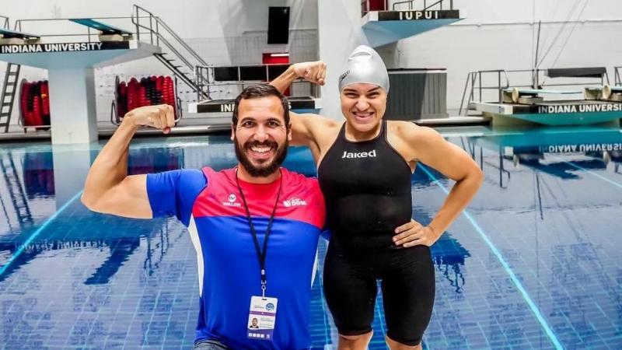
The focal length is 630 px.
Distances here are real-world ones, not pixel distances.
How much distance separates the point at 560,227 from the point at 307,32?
41.6ft

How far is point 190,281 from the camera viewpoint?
4293 mm

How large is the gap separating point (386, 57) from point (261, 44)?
3.43 metres

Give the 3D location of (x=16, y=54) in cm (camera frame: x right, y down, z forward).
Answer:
(-591, -243, 1256)

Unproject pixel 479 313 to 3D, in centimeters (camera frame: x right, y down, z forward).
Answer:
(97, 80, 359)

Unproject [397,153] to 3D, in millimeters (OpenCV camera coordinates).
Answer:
(307, -76, 2217)

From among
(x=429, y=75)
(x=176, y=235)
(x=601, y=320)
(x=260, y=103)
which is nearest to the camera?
(x=260, y=103)

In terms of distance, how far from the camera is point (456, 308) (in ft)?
12.1

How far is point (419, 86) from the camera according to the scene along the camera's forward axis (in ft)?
49.1

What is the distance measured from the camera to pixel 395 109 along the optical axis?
15.0 m

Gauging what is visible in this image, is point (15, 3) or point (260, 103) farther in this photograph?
point (15, 3)

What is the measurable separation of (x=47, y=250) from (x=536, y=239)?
4030mm

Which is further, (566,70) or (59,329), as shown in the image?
(566,70)

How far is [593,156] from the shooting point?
955cm

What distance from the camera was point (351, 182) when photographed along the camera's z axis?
2201mm

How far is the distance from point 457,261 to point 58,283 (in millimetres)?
2831

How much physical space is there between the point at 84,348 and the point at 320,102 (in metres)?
9.90

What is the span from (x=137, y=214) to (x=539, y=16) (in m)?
17.4

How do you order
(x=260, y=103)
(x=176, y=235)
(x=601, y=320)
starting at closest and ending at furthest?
(x=260, y=103)
(x=601, y=320)
(x=176, y=235)

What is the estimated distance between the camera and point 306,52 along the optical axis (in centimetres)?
1723

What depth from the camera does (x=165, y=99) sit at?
49.8 ft

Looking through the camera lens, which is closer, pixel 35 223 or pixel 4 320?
pixel 4 320

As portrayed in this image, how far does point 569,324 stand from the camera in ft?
11.2
